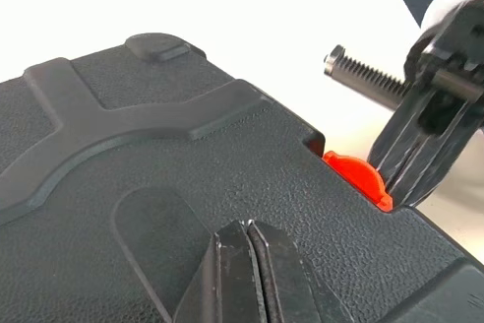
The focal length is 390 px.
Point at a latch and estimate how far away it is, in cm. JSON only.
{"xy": [355, 172], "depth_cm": 12.9}
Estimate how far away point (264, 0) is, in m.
0.310
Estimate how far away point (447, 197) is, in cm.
17.8
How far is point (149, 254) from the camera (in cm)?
10.6
